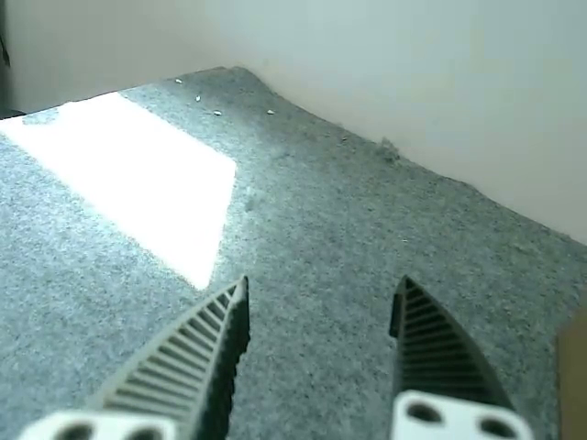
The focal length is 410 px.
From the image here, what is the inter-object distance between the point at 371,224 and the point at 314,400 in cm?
15.5

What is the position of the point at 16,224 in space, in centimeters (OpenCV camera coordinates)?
(-18.2, 0.0, 27.2)

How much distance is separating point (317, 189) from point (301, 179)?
0.018 meters

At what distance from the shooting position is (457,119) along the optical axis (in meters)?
0.390

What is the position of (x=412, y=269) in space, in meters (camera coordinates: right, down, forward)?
(0.087, 0.033, 0.305)

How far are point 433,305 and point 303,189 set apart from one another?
245 mm

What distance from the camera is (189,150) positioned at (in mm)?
363

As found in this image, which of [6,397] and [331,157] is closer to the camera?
[6,397]

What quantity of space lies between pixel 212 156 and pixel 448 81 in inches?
9.00

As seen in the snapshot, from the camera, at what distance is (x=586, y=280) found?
1.080 feet

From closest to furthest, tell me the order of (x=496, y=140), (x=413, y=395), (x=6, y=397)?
(x=413, y=395) < (x=6, y=397) < (x=496, y=140)

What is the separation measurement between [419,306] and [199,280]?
17.8 centimetres

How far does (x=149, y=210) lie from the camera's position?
0.301m

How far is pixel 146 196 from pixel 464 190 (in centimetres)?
28.6

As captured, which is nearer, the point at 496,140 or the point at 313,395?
the point at 313,395

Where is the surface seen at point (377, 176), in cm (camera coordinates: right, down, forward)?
(7.8, -4.4, 38.5)

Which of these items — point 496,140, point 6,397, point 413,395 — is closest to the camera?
point 413,395

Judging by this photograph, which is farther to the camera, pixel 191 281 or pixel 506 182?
pixel 506 182

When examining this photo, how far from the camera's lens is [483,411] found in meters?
0.076

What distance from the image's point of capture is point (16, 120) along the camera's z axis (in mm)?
354

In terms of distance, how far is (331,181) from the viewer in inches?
14.39

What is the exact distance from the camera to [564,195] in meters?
0.363

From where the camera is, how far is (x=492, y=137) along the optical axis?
379mm
